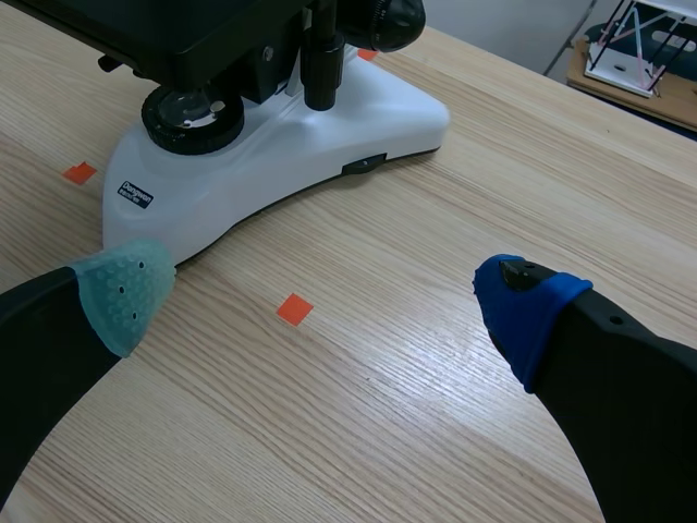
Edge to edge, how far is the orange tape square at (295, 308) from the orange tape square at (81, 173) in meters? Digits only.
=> 0.195
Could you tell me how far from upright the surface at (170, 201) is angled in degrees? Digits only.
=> 69
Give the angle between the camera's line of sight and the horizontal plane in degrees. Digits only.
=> 59
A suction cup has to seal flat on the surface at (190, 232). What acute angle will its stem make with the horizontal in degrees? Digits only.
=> 16
